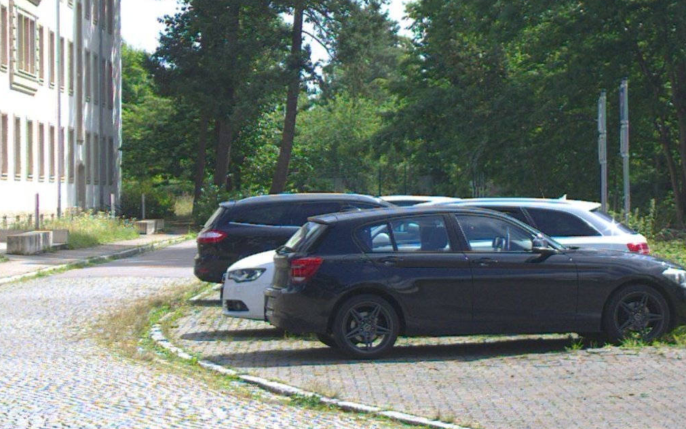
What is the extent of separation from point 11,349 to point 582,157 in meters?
56.5

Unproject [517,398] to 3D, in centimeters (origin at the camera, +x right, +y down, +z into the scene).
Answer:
(137, 144, 1841)

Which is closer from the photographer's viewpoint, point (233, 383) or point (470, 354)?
point (233, 383)

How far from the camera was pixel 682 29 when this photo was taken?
6884 cm

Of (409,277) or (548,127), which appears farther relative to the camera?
(548,127)

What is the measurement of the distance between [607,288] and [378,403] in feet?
16.2

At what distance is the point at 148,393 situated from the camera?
18.2 metres

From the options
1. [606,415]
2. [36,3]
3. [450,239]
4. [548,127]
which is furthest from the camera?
[36,3]

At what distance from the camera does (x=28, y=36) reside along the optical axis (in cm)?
7692

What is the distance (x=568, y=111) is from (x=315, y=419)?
5125cm

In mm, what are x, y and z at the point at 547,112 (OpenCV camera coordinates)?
(6128, -3041, 70096)

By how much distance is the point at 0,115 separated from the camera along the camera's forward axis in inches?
2783

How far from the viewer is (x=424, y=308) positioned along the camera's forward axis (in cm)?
2252

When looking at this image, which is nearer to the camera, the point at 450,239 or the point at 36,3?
the point at 450,239

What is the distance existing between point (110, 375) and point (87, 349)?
140 inches

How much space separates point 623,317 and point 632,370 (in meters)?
2.18

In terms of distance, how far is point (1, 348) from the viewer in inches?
910

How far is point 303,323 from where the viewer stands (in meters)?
22.9

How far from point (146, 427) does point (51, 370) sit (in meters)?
5.11

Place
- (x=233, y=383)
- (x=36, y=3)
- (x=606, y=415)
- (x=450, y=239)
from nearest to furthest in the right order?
(x=606, y=415) → (x=233, y=383) → (x=450, y=239) → (x=36, y=3)

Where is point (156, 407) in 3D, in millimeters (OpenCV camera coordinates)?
(-1352, 1393, 16803)

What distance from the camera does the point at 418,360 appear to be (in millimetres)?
22233

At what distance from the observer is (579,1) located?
218 feet
